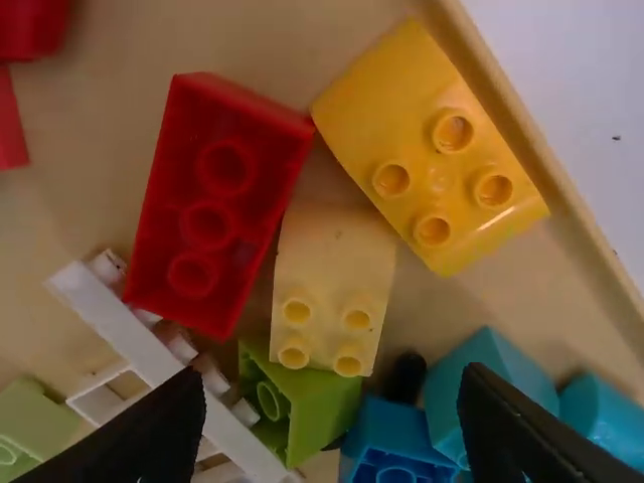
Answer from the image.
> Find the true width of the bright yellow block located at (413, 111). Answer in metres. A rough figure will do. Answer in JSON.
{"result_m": 0.03}
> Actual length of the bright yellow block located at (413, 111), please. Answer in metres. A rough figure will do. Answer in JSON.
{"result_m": 0.06}
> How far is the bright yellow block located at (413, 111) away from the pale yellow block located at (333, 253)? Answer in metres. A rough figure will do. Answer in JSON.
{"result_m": 0.04}
